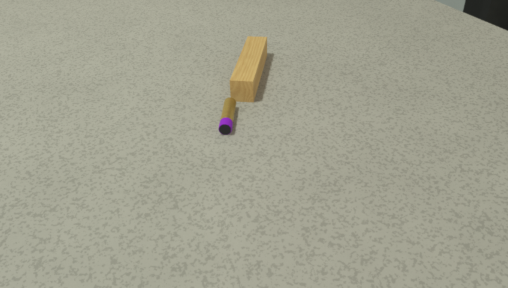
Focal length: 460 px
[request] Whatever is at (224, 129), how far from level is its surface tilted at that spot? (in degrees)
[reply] 90
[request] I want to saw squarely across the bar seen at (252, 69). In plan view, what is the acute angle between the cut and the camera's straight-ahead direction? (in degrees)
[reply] 82
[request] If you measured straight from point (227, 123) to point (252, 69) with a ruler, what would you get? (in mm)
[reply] 79
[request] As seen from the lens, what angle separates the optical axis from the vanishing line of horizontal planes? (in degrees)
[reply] 34
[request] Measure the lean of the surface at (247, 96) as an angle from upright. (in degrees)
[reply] 0
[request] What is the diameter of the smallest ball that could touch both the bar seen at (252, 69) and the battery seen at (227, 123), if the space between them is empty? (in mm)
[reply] 10
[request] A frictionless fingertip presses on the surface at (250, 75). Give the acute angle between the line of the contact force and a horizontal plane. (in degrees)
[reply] 90
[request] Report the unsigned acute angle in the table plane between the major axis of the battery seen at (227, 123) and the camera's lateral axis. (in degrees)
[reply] 87
